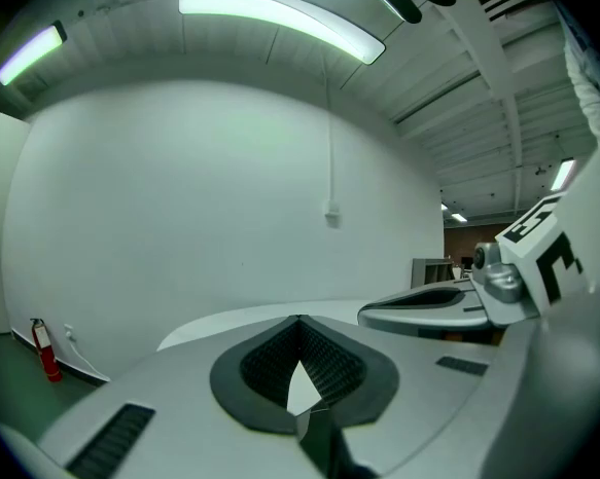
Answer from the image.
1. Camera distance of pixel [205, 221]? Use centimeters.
69.3 cm
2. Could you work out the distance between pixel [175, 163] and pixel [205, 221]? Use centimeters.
36.6 cm
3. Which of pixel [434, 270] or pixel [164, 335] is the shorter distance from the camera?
pixel [164, 335]
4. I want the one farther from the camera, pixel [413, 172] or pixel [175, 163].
pixel [413, 172]
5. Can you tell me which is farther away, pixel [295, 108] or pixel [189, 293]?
pixel [295, 108]
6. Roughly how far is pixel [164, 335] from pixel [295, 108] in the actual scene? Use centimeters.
162.5 cm
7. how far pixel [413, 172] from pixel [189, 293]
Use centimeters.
218.3 cm
